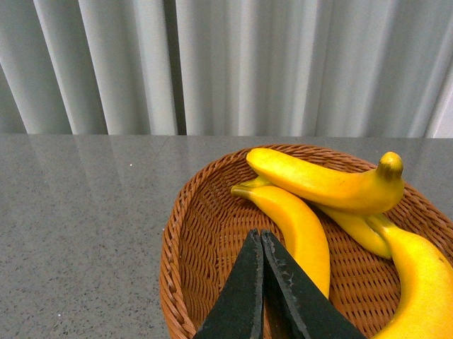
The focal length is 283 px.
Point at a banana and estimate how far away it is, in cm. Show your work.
Pixel: (301, 226)
Endpoints: (284, 239), (313, 212)
Span in the image = sqrt((313 - 284)**2 + (239 - 212)**2) = 40 px
Actual span ~ 4.2 cm
Distance = focal length * actual span / span in the image = 283 * 4.2 / 40 = 29.7 cm
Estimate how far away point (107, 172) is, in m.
0.469
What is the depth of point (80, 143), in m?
0.579
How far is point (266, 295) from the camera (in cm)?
8.4
